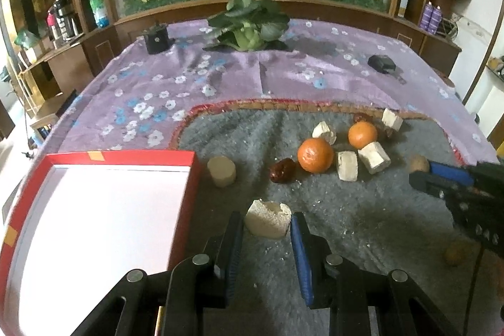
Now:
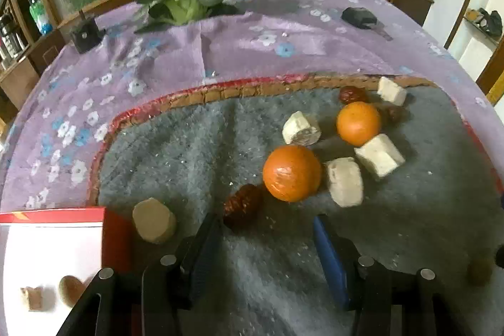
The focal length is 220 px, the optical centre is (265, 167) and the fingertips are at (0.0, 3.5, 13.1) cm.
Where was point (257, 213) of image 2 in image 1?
[290, 176]
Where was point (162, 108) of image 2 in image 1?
[232, 107]
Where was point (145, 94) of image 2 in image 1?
[215, 96]
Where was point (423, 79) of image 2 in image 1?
[422, 114]
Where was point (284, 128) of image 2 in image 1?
[313, 131]
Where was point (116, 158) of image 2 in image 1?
[195, 131]
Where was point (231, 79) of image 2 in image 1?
[281, 98]
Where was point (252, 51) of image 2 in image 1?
[296, 81]
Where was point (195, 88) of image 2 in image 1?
[257, 99]
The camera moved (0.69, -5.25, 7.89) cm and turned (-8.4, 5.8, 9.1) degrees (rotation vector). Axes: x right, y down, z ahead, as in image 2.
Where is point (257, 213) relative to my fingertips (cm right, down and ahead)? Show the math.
Match in image 1: (290, 176)
Lens distortion: small
Without the rotation = (290, 176) rotated by (8.4, -5.8, -9.1) degrees = (266, 141)
Shift in y = 141 − 213 = -72 px
Pixels from centre = 141 − 167 = -26 px
Depth = (focal length × move down − pixels from centre × move ahead) / shift = (220 × (-5.25) − (-26) × 7.89) / (-72) = (-1155 − (-205.14)) / (-72) = -949.86 / (-72) = 13.2 cm
Right of the camera = (x − centre x) × depth / focal length = (257 − 265) × 13.2 / 220 = -0.5 cm
Down from the camera = (y − centre y) × depth / focal length = (213 − 167) × 13.2 / 220 = 2.8 cm
Offset = (right, down, depth) − fingertips = (-0.5, 2.8, 13.2) − (0.0, 3.5, 13.1) = (-0.5, -0.7, 0.1) cm
Between the fingers? yes
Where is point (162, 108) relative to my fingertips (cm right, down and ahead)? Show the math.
Match in image 1: (232, 107)
Lens distortion: too large to triangulate
Depth ≈ 17.0 cm
Right of the camera ≈ -9.0 cm
Down from the camera ≈ -5.1 cm
Offset = (right, down, depth) − fingertips = (-9.0, -5.1, 17.0) − (0.0, 3.5, 13.1) = (-9.0, -8.6, 3.9) cm
Between the fingers? no
